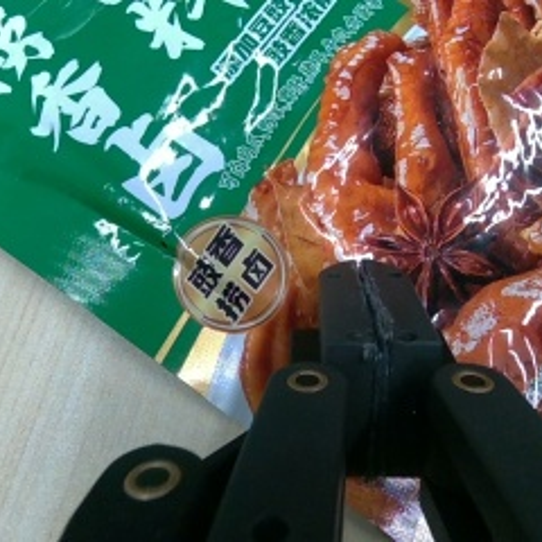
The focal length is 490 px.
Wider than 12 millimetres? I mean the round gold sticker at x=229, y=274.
yep

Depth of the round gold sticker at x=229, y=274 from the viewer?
10.8 centimetres or so.

